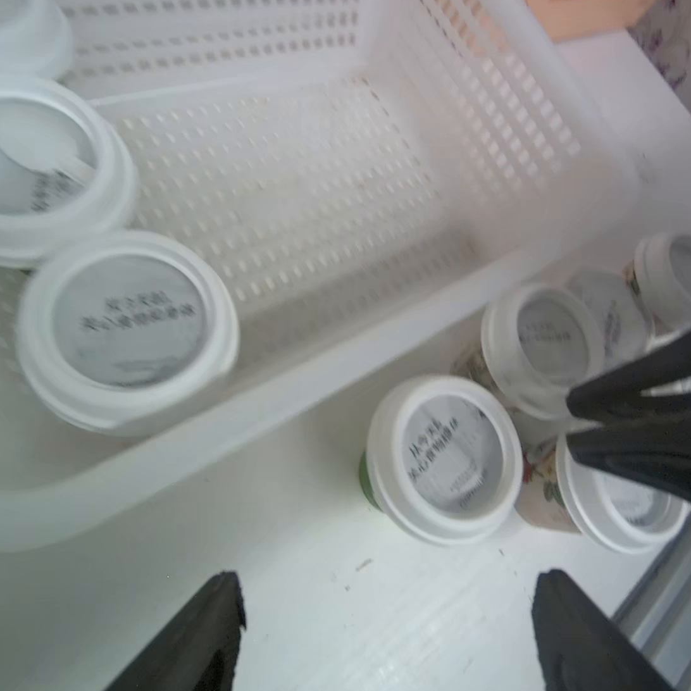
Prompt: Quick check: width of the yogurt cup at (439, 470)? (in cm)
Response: approximately 6.9 cm

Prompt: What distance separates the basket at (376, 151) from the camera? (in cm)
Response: approximately 33.1 cm

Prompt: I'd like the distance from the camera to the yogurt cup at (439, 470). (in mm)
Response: approximately 194 mm

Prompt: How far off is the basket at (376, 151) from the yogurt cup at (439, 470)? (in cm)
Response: approximately 24.2 cm

